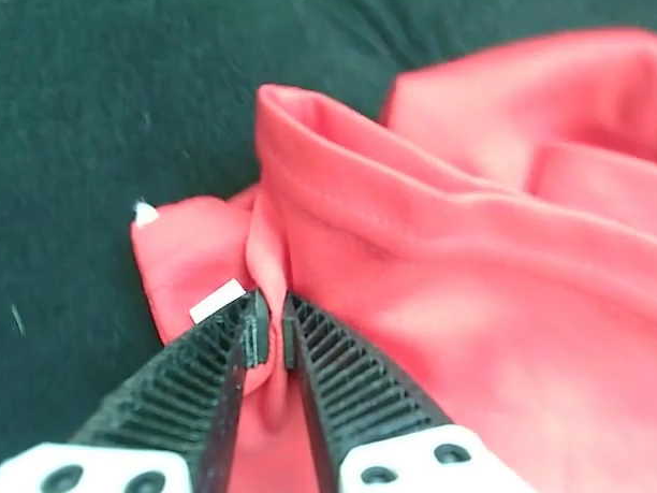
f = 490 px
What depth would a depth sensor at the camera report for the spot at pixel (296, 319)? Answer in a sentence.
The camera sees the spot at pixel (296, 319) at a depth of 12.3 centimeters.
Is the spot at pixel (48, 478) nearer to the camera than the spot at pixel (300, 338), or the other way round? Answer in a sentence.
From the camera's viewpoint, the closer of the spot at pixel (300, 338) and the spot at pixel (48, 478) is the spot at pixel (48, 478).
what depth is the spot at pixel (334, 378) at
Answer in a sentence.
Seen from the camera, the spot at pixel (334, 378) lies at a depth of 9.9 centimeters.
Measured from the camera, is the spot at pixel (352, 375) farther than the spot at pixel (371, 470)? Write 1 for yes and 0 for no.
1
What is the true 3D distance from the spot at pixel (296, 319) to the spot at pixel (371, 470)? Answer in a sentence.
From the spot at pixel (296, 319) to the spot at pixel (371, 470) it is 5.1 centimeters.
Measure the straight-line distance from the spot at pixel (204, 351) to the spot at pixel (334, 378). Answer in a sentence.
The estimated distance from the spot at pixel (334, 378) to the spot at pixel (204, 351) is 2.8 centimeters.
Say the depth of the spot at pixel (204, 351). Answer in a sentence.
The spot at pixel (204, 351) appears at a camera distance of 10.4 centimeters.
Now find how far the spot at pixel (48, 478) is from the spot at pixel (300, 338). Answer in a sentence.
distance from the spot at pixel (300, 338) to the spot at pixel (48, 478) is roughly 5.7 centimeters
